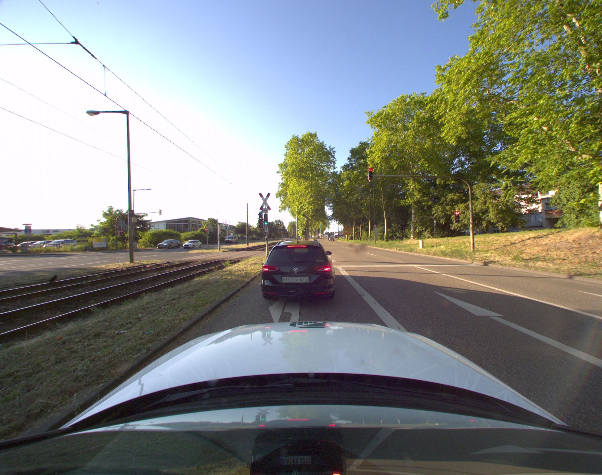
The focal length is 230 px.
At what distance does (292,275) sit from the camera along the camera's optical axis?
4.92 metres

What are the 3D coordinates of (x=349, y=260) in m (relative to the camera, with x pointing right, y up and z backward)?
(2.84, -1.53, -14.32)

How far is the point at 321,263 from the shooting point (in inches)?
193

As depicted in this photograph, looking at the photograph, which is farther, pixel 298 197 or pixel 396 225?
pixel 396 225

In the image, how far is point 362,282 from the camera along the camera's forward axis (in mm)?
7413

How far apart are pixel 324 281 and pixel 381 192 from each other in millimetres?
39311

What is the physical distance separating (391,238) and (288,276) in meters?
54.2

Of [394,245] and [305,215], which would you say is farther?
[305,215]

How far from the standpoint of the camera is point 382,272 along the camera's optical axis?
9.48m

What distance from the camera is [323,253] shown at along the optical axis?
16.7 ft

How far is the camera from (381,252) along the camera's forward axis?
71.7 feet

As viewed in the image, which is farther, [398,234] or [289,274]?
[398,234]

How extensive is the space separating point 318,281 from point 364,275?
4494 mm

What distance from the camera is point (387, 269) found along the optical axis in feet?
33.8

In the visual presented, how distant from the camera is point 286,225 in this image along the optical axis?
92.8 ft

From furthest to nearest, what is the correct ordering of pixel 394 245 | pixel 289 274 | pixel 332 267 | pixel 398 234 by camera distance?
pixel 398 234
pixel 394 245
pixel 332 267
pixel 289 274

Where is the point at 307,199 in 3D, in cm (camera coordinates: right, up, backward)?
(38, 555, -3463)

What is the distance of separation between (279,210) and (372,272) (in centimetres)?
5546

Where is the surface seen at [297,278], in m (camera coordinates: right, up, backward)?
(-0.17, -0.91, -4.90)

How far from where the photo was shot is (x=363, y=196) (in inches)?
2211

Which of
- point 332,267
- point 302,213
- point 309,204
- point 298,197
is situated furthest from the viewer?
point 298,197

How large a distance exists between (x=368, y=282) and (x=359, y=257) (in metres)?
9.59

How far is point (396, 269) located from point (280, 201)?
53426 millimetres
